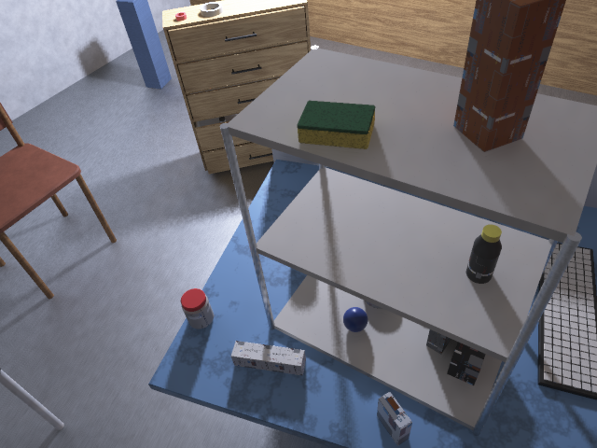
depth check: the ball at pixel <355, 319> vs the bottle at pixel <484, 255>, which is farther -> ball
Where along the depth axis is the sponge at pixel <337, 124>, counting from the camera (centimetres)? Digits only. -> 68.7
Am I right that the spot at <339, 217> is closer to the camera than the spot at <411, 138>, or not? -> No.
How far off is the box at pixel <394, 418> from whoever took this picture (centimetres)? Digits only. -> 94.1
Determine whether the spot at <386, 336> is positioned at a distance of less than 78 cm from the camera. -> No.
